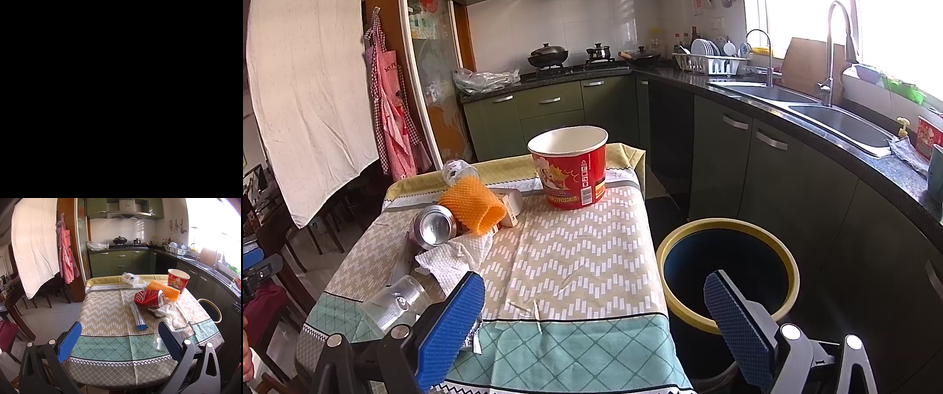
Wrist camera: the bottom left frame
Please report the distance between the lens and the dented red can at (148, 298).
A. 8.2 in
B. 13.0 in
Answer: B
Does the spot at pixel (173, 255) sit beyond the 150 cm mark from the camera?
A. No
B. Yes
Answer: A
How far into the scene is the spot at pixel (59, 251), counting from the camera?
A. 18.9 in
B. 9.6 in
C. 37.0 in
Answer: C
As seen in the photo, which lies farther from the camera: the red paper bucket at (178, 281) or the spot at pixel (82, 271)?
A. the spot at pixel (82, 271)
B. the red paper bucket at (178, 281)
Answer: A
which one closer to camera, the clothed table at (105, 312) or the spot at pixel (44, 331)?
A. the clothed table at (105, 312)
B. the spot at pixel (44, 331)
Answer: A
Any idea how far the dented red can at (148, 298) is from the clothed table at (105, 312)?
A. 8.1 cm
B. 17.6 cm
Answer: B
